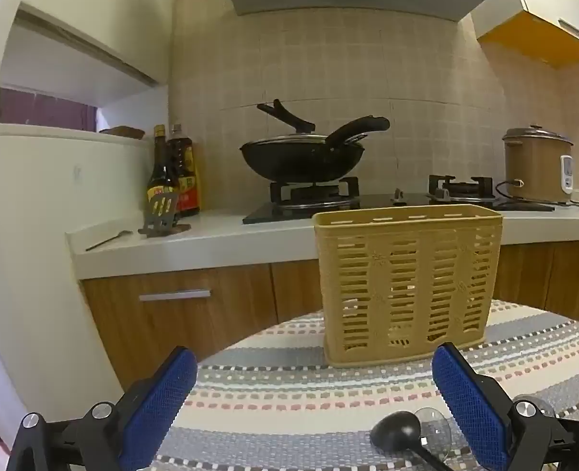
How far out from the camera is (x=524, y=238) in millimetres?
432

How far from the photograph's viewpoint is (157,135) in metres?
0.734

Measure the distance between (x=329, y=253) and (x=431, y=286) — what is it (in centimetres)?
10.2

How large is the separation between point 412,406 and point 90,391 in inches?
23.55

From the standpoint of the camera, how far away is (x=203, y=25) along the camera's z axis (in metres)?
0.911

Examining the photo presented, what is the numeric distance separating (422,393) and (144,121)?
1.155 metres

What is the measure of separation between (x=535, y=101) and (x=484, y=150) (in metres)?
0.443

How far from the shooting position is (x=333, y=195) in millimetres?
736

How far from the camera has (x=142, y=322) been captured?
0.502 m

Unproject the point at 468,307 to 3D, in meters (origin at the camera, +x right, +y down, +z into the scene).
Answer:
(0.185, 0.071, 0.257)

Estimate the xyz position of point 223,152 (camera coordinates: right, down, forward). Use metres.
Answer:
(-0.240, -0.299, 1.015)

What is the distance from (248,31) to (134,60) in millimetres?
443

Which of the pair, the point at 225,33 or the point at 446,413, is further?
the point at 225,33

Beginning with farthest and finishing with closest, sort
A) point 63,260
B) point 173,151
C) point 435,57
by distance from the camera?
point 435,57
point 173,151
point 63,260

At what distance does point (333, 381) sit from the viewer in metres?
0.255

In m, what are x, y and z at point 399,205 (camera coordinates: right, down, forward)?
(0.218, -0.063, 0.557)

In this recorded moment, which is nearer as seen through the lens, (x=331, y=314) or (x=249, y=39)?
(x=331, y=314)

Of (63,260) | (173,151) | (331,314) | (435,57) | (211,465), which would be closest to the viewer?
(211,465)

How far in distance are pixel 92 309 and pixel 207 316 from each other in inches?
10.53

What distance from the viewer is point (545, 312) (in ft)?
0.927

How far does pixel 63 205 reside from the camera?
45.8 cm

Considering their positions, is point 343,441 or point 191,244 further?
point 191,244

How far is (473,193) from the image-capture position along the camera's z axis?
0.676 meters
